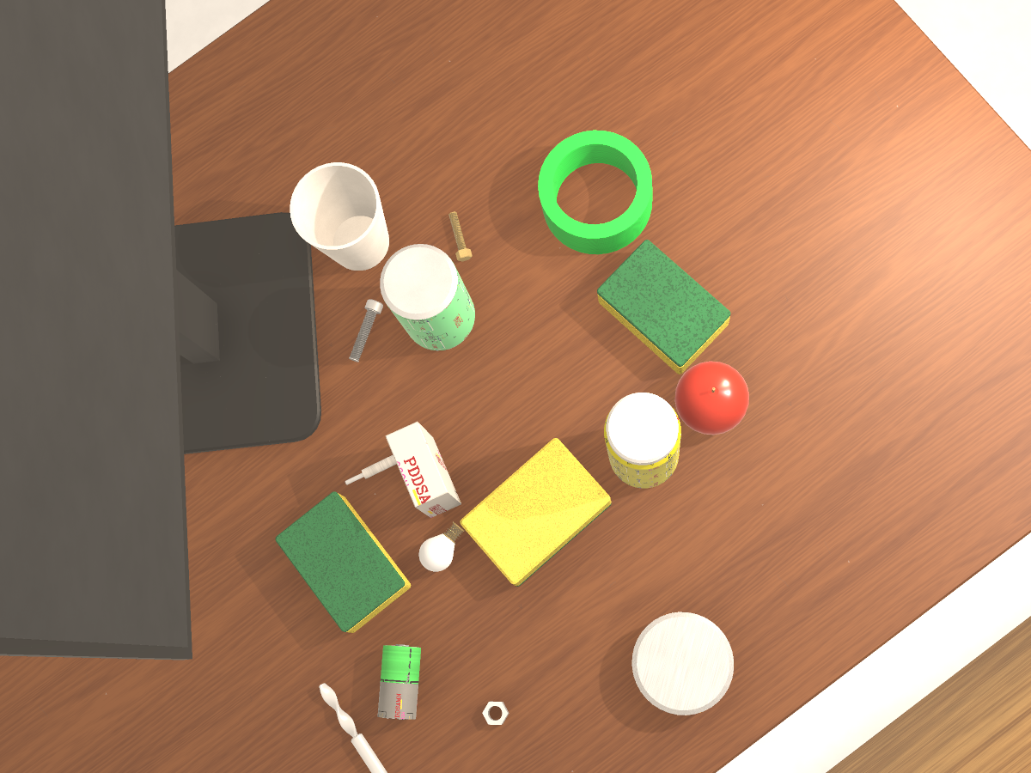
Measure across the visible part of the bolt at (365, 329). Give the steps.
Physical size ≈ 5.8 cm
Endpoints: (353, 360), (376, 301)
Size in pixels = sqrt((376 - 353)^2 + (360 - 301)^2) = 63 px
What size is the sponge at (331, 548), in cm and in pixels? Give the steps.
Physical size ≈ 10.8 cm
Endpoints: (305, 514), (380, 612)
Size in pixels = sqrt((380 - 305)^2 + (612 - 514)^2) = 123 px
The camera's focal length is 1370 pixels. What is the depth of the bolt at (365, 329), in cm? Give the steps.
Depth = focal length * physical size / size in pixels = 1370 * 5.8 / 63 = 126.1 cm
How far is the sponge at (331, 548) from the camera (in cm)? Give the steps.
Depth = focal length * physical size / size in pixels = 1370 * 10.8 / 123 = 120.3 cm
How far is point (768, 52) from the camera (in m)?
1.287
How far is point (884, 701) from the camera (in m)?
1.964
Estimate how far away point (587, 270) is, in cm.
126.1
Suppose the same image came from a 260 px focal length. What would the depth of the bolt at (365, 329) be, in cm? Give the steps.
Depth = focal length * physical size / size in pixels = 260 * 5.8 / 63 = 23.9 cm
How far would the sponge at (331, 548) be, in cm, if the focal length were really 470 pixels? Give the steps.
Depth = focal length * physical size / size in pixels = 470 * 10.8 / 123 = 41.3 cm
